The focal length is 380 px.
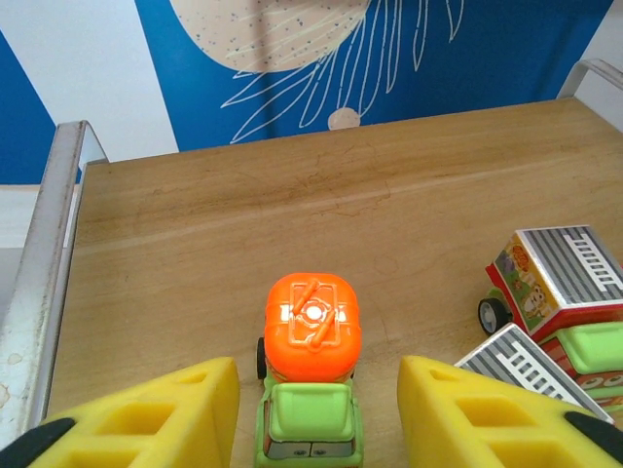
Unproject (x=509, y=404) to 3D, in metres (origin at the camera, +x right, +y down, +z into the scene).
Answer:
(0.036, 0.031, 0.069)

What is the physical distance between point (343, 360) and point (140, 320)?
0.081m

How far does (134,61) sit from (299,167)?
0.268m

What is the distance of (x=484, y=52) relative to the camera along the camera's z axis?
36.6cm

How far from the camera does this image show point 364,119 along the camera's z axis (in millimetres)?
420

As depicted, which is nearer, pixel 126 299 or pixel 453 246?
pixel 126 299

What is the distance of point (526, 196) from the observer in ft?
0.596

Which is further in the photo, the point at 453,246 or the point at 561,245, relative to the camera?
the point at 453,246

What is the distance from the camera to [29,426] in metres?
0.093

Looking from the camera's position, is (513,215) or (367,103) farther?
(367,103)

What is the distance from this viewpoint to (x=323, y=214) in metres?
0.171

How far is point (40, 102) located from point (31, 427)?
40.3cm

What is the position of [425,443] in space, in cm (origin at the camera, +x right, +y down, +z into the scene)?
(2.2, 4.0, 7.2)

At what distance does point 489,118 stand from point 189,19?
268 mm

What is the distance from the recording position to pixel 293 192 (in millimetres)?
179

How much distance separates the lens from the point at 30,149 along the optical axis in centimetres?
43.0

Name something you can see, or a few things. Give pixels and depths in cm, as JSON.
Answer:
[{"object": "orange-topped green toy", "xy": [311, 336], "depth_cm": 9.3}]

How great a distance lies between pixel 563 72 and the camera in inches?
15.11
